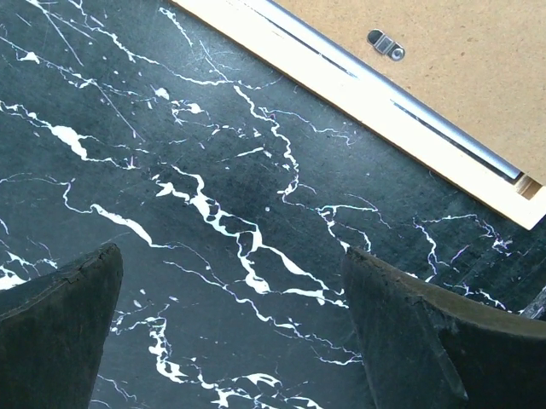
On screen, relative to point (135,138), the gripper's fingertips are lower.
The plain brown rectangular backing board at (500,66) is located 182 millimeters from the end effector's fingertips.
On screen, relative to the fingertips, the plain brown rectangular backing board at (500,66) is higher.
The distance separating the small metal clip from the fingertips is 147 millimeters.
